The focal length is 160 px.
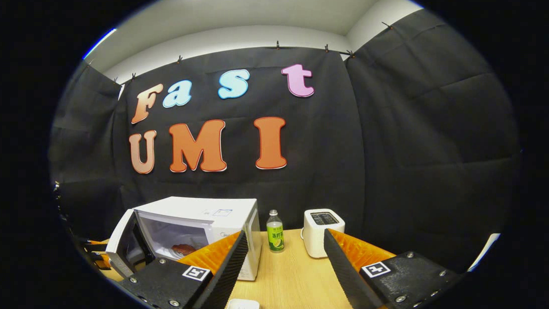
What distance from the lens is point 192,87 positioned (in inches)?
33.98

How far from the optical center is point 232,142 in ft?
2.825

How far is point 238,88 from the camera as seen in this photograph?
88.5cm

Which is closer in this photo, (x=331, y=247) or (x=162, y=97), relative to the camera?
(x=331, y=247)

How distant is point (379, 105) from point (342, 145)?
1.281 ft

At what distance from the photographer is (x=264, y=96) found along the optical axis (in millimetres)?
892

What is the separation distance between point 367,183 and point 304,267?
73.9 centimetres

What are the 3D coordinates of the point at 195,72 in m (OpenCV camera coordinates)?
(-0.557, -0.650, 0.873)

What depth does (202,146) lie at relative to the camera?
0.840 meters

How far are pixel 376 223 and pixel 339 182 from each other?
0.395 metres

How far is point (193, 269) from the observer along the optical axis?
0.210 ft

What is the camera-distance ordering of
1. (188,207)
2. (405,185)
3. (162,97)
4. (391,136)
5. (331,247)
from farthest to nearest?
(162,97) → (391,136) → (405,185) → (188,207) → (331,247)

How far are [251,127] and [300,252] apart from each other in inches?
29.41

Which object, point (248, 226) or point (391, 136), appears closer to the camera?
point (248, 226)

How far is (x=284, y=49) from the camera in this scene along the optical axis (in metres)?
0.941

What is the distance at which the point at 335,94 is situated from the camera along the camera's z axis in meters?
0.943

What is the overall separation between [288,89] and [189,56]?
0.902m

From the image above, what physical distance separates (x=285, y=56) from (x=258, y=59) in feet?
0.622

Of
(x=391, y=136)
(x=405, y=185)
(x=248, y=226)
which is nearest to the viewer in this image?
(x=248, y=226)

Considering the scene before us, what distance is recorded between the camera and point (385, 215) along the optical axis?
0.682m

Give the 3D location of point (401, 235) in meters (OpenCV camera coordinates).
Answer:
(0.660, 0.473, 0.526)

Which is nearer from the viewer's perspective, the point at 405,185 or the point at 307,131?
the point at 405,185

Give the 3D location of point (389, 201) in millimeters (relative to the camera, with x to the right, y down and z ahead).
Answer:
(637, 290, 677)
